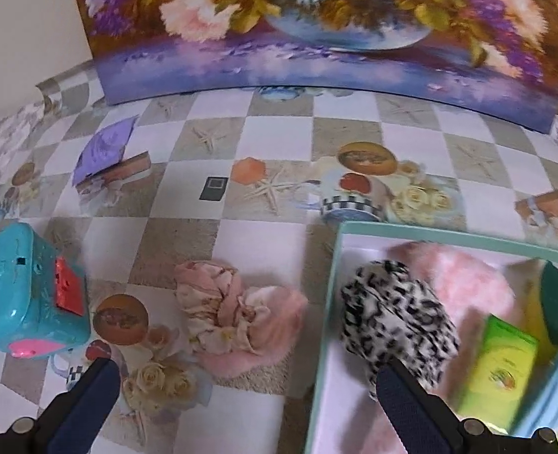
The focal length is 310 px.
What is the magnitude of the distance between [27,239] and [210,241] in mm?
135

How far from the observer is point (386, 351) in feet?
0.45

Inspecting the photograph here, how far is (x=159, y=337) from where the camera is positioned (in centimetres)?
19.4

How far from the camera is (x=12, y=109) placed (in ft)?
1.47

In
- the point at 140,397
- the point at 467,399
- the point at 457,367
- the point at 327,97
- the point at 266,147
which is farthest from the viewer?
the point at 327,97

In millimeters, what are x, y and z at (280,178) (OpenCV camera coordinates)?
(2, -40, 254)

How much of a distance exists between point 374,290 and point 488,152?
0.23 meters

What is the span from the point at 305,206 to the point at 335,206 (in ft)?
0.08

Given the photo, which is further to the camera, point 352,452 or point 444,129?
point 444,129

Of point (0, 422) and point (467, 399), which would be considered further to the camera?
point (0, 422)

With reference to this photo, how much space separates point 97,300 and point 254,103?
0.25 m

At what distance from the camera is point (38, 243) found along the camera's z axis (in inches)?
6.38

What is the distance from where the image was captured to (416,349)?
0.436ft

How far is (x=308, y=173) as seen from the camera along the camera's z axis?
0.25 meters

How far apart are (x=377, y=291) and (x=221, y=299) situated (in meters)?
0.09

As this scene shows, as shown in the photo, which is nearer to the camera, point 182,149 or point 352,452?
point 352,452

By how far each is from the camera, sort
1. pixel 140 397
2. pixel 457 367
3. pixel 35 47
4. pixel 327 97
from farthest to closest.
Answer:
1. pixel 35 47
2. pixel 327 97
3. pixel 140 397
4. pixel 457 367

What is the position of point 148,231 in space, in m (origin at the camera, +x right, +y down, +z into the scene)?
(-0.108, 0.002, 0.240)

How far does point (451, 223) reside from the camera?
0.22m

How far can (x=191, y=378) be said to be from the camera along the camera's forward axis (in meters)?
0.18

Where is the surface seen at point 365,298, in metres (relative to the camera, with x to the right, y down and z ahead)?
(0.043, 0.034, 0.146)

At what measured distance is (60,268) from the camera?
0.18 m

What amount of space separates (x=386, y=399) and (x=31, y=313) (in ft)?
0.63
